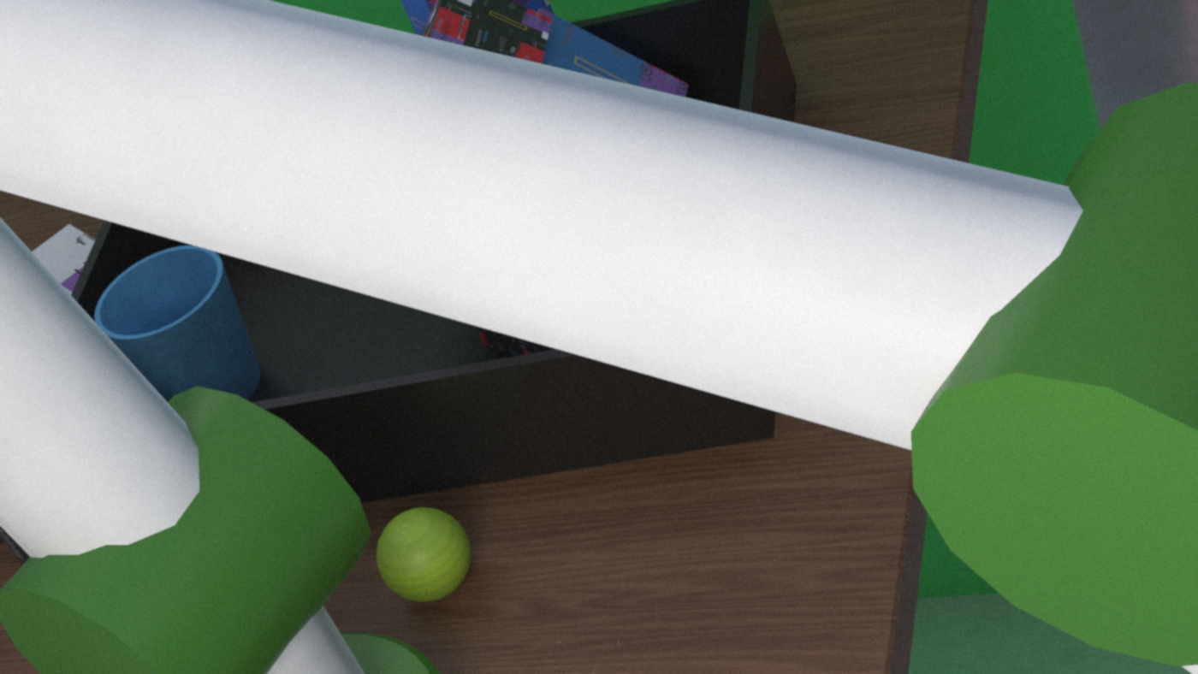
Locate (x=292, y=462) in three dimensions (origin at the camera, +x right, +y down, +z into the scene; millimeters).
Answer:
(-123, 50, 852)

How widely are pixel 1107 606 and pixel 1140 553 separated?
2.8 cm

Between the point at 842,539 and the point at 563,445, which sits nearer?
the point at 842,539

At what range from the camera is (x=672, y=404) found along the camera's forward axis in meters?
1.038

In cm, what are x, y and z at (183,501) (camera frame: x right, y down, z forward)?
(-16.2, 6.4, 83.0)

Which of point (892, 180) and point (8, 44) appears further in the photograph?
point (8, 44)

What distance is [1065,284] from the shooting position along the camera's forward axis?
1.706 ft

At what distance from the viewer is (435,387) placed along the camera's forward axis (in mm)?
1047

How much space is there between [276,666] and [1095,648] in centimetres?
126.6

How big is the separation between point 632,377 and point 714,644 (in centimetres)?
14.3

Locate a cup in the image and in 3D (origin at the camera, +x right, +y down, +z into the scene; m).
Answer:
(190, 340), at (-0.223, 0.002, 1.156)

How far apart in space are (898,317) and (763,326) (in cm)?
3.7

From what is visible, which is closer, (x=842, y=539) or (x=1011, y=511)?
(x=1011, y=511)

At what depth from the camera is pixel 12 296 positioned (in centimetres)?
79.3

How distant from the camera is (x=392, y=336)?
3.951 feet

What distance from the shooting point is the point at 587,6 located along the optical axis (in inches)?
65.98

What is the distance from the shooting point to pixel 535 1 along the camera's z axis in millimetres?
1306

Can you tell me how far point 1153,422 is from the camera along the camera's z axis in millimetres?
489
